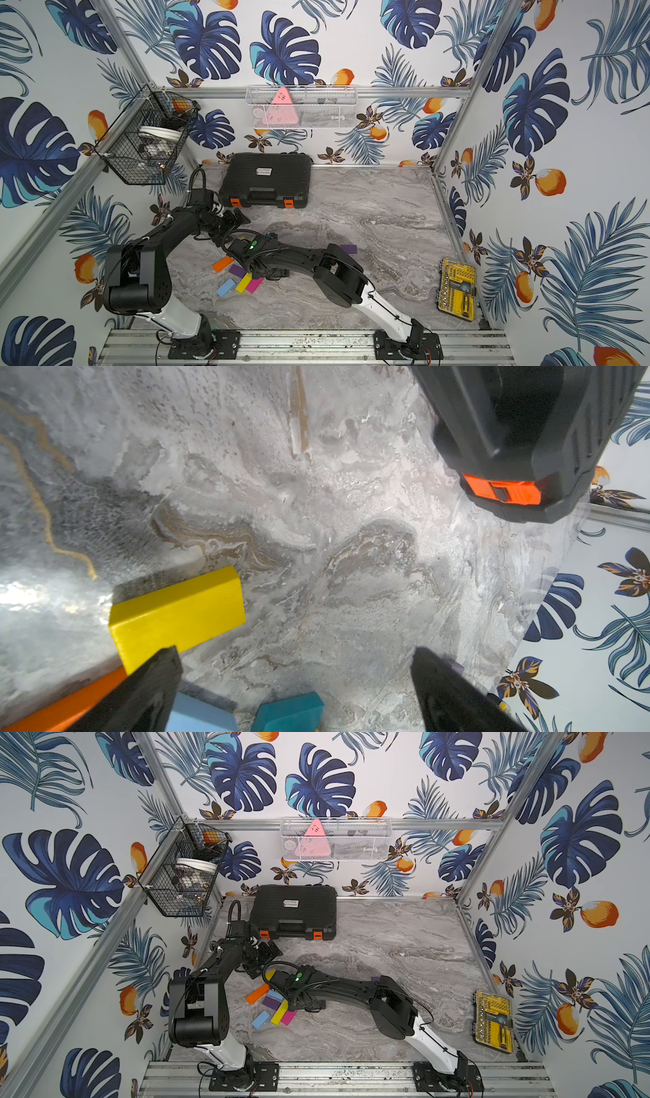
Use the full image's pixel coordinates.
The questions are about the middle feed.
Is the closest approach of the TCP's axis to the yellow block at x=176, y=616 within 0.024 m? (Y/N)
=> N.
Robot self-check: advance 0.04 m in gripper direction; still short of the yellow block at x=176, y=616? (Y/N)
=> N.
